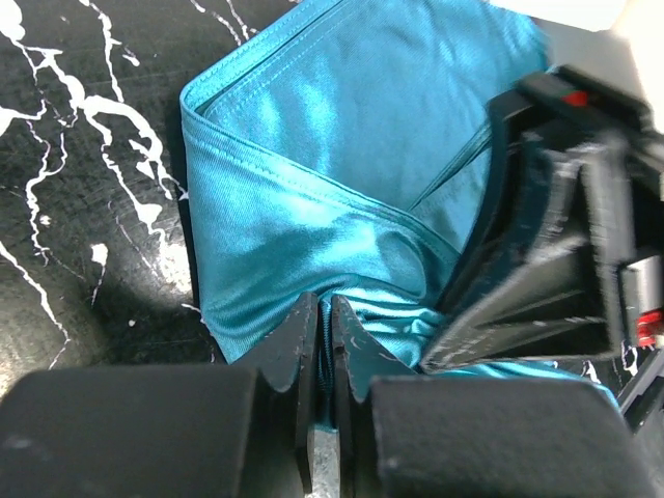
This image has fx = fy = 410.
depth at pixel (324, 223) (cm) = 17.2
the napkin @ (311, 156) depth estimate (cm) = 18.1
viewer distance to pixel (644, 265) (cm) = 13.3
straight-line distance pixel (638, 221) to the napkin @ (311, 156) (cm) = 12.5
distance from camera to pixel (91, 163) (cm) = 13.4
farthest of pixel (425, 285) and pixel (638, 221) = pixel (425, 285)
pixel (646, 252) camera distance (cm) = 13.4
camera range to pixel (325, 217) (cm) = 17.2
